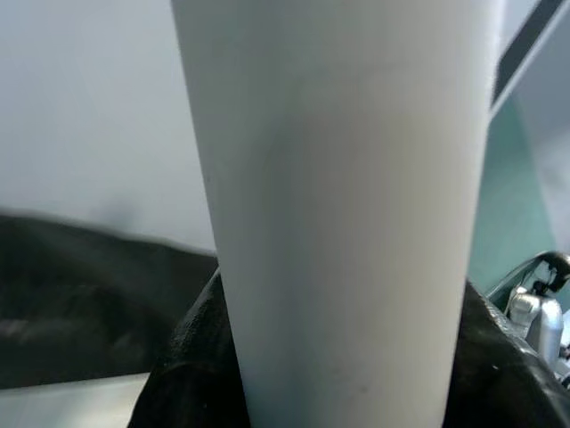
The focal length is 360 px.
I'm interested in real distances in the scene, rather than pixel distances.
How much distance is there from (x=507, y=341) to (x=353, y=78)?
5.0 cm

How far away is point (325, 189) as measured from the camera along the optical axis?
46 mm

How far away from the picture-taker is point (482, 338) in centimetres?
6.0

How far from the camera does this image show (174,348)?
0.061 meters

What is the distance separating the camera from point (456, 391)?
0.195 feet

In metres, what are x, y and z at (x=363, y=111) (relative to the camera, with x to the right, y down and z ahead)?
(0.009, -0.012, 0.043)

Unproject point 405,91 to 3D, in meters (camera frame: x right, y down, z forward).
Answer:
(0.014, -0.014, 0.043)

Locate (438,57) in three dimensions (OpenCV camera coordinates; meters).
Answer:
(0.017, -0.018, 0.042)

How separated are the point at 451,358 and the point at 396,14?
0.051 meters

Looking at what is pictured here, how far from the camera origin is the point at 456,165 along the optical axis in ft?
0.158

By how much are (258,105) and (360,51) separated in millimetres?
14

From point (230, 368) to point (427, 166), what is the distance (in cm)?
4.2

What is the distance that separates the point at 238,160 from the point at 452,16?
31 mm

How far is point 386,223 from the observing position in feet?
0.158

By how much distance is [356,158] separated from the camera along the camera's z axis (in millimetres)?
45

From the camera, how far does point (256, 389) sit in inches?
2.26

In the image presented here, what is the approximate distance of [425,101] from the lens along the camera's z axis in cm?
4.3
